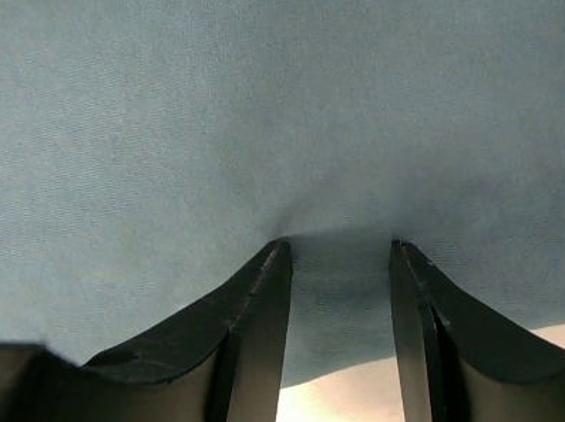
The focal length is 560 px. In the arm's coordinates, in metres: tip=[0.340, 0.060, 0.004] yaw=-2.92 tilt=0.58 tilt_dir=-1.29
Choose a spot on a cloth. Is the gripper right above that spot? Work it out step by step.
Cloth: pixel (177, 54)
Going straight down, the gripper lands at: (338, 251)
Error right in the image ≈ -0.040 m
Error up in the image ≈ 0.052 m
Image right, in the arm's axes = (cos(yaw), sin(yaw)) = (cos(-2.92), sin(-2.92)) = (-0.976, -0.220)
Image up, in the arm's axes = (-sin(yaw), cos(yaw)) = (0.220, -0.976)
Move = error right * image right + error up * image up = -0.040 * (-0.976, -0.220) + 0.052 * (0.220, -0.976) = (0.050, -0.042) m
Goal = tip + move = (0.340, 0.060) + (0.050, -0.042) = (0.390, 0.018) m
Length of the move = sqrt(0.050^2 + (-0.042)^2) = 0.065 m
Lined up (within 0.02 m)? 0.065 >= 0.02, so no
